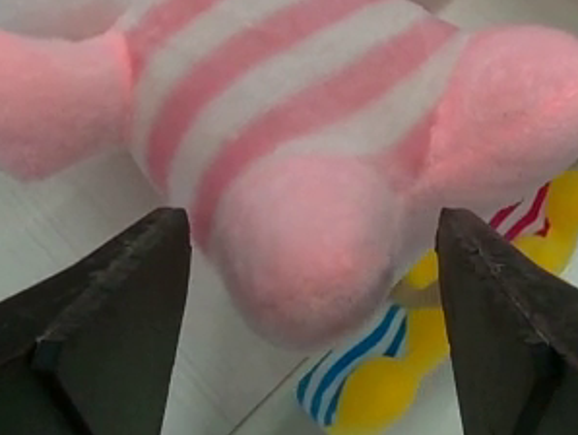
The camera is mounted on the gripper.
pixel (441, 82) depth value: 6.3 inches
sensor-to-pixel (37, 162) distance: 6.9 inches
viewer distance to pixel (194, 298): 8.1 inches
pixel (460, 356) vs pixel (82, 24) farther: pixel (82, 24)
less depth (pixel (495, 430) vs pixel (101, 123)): pixel (495, 430)
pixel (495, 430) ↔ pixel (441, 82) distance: 3.3 inches
